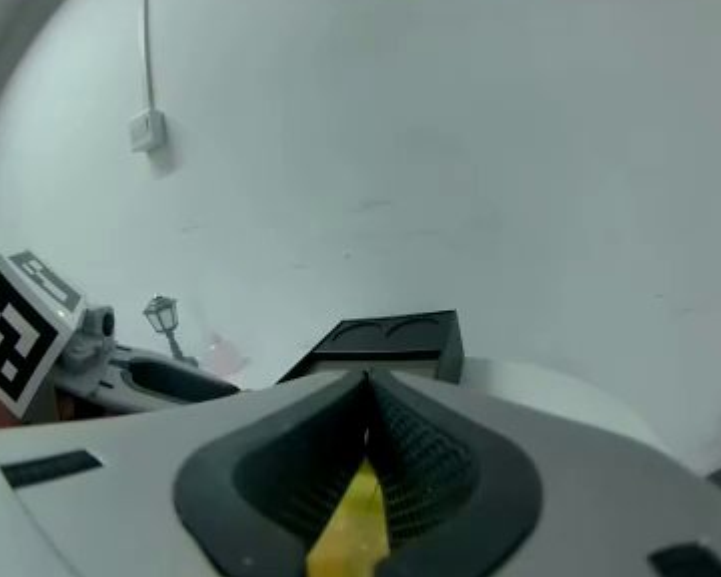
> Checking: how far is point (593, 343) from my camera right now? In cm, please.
50.2 cm
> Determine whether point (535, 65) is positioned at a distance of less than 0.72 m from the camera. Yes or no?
Yes
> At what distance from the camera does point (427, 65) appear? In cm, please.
42.6 cm
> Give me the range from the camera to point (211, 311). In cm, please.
72.0 cm
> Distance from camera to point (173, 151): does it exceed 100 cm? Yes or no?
No
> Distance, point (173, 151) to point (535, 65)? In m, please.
0.805 m
